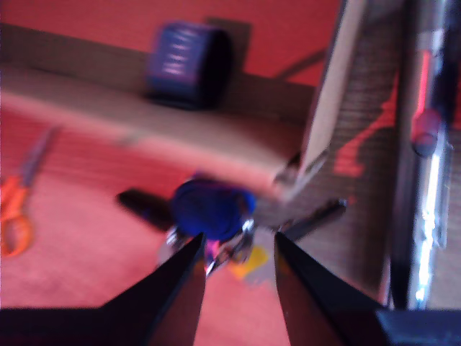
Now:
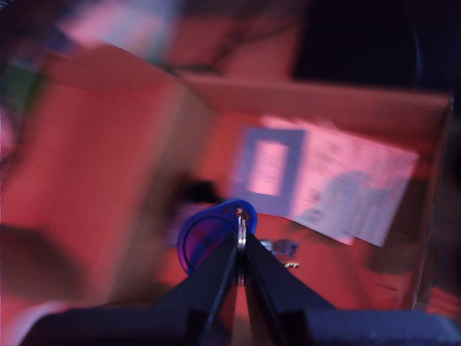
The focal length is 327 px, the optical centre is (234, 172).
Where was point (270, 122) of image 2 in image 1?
out of view
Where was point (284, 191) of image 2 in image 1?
out of view
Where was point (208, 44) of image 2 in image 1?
out of view
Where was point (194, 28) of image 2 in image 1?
out of view
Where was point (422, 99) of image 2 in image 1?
out of view
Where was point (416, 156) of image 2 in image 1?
out of view
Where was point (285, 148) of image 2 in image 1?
out of view
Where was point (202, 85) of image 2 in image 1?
out of view
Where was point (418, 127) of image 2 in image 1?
out of view
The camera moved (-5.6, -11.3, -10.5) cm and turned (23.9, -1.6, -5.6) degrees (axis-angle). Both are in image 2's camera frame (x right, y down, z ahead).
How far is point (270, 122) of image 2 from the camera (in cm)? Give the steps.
Same point in image 1: out of view, so can't triangulate
Depth ≈ 31.2 cm
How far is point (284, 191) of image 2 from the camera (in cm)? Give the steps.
Same point in image 1: out of view, so can't triangulate
Depth ≈ 28.2 cm
